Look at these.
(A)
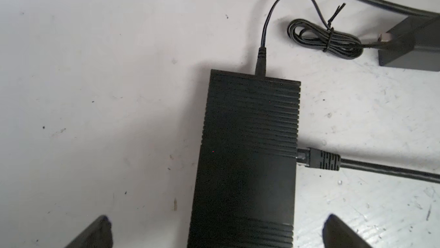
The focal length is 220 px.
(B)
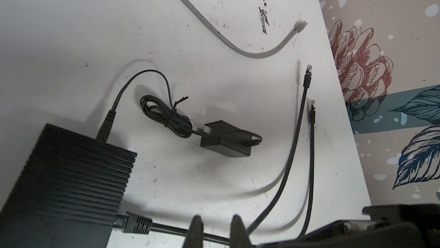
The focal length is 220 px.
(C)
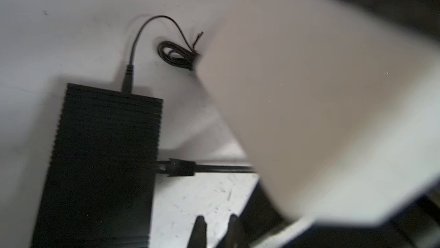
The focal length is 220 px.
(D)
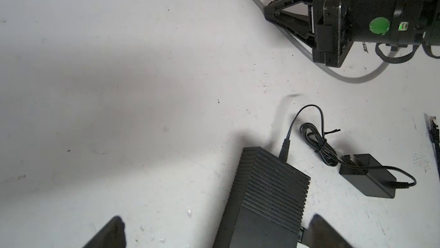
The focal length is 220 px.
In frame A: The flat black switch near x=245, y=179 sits 5.3 centimetres from the gripper's fingertips.
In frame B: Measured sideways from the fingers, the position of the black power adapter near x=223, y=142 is 1.2 centimetres right.
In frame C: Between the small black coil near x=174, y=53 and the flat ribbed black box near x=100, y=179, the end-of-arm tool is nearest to the flat ribbed black box.
